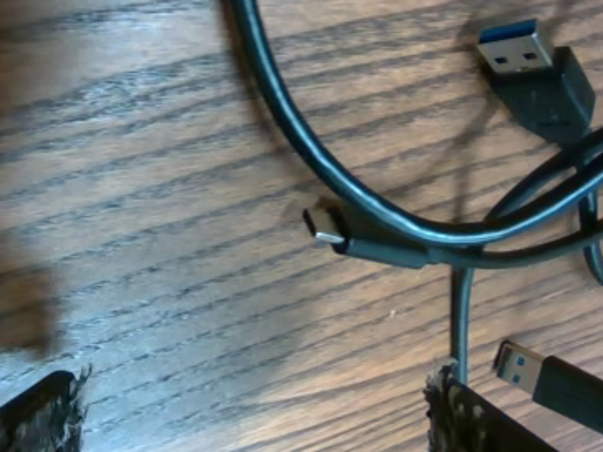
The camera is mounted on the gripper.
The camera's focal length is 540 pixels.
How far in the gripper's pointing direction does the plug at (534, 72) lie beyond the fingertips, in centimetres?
4 cm.
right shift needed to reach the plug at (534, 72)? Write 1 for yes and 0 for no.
1
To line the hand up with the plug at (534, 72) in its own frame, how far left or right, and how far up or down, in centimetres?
Right by 6 cm, up by 5 cm.
